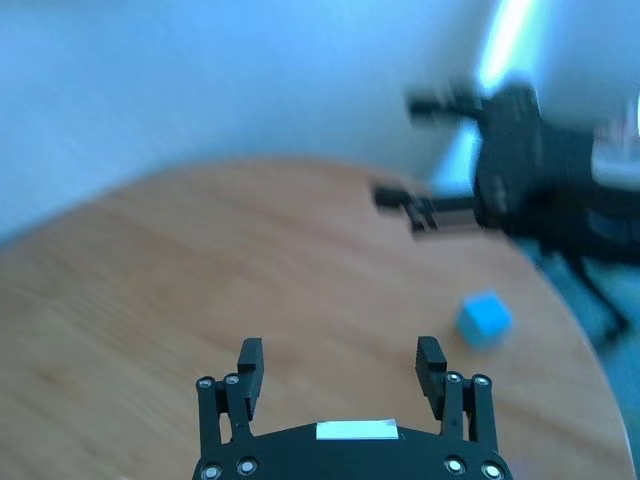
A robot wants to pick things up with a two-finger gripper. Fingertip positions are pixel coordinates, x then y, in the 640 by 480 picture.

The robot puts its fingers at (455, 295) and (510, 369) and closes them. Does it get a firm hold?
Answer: Yes

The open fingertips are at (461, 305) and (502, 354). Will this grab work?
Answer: Yes

